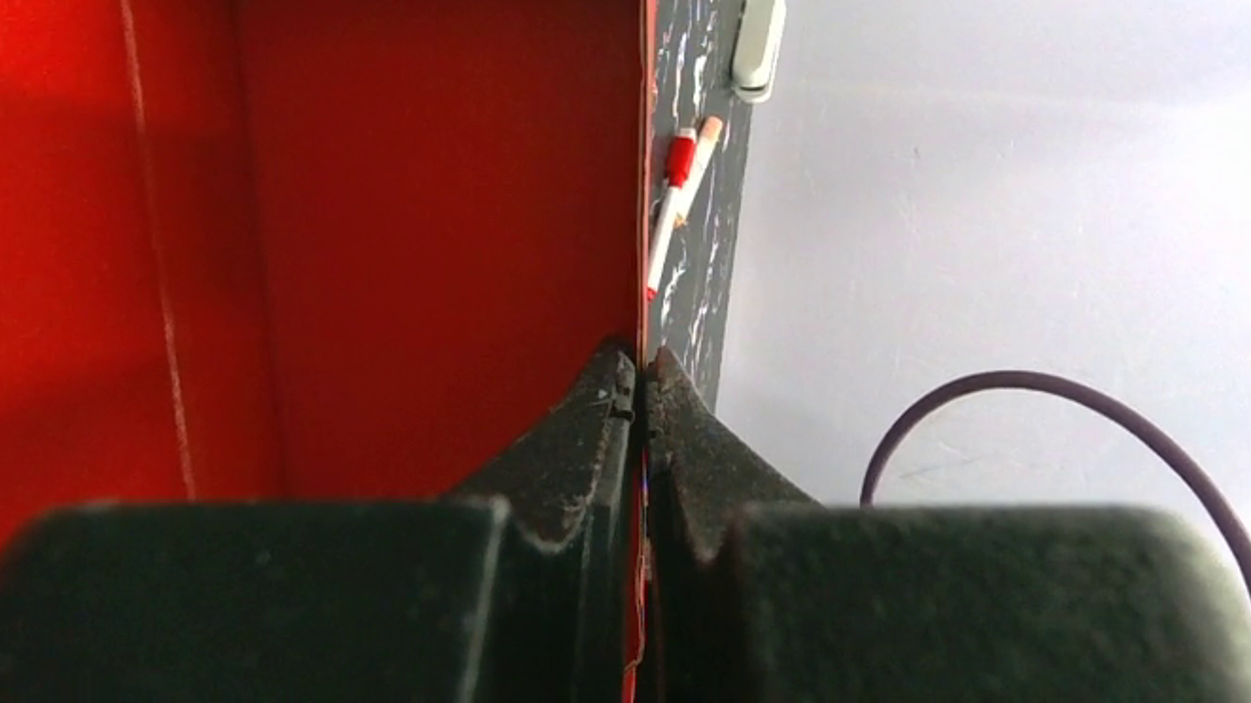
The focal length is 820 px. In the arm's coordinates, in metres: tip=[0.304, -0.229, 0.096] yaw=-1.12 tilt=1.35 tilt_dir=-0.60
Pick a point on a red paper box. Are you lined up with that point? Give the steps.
Red paper box: at (254, 159)
Going straight down, the gripper lands at: (483, 335)
Offset right in the image ≈ -0.002 m
Offset up in the image ≈ 0.032 m
Image right, in the arm's axes = (cos(yaw), sin(yaw)) = (cos(-1.12), sin(-1.12)) = (0.436, -0.900)
Image up, in the arm's axes = (-sin(yaw), cos(yaw)) = (0.900, 0.436)
Move = offset right × image right + offset up × image up = -0.002 × (0.436, -0.900) + 0.032 × (0.900, 0.436) = (0.028, 0.016) m
Goal = tip + move = (0.304, -0.229) + (0.028, 0.016) = (0.332, -0.213) m
Distance to move = √(0.028² + 0.016²) = 0.032 m
Lined up (within 0.02 m)? 0.032 ≥ 0.02, so no
